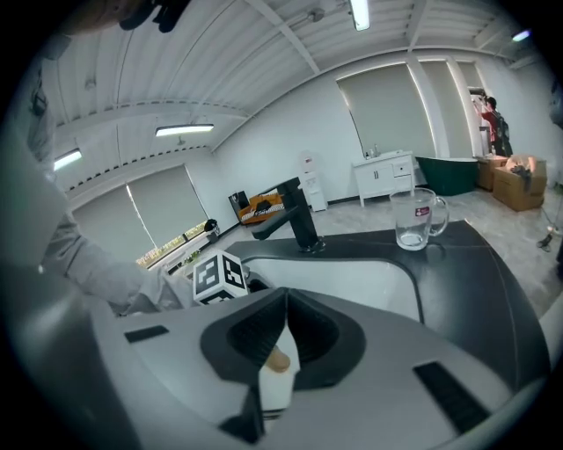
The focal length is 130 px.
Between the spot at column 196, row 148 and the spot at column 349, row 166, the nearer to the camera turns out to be the spot at column 349, row 166.
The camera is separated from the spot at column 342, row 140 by 2.3 metres.
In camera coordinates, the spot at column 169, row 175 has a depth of 2.7 metres.
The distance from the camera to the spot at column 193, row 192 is 3.2 metres.
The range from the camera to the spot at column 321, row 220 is 2.4 metres.
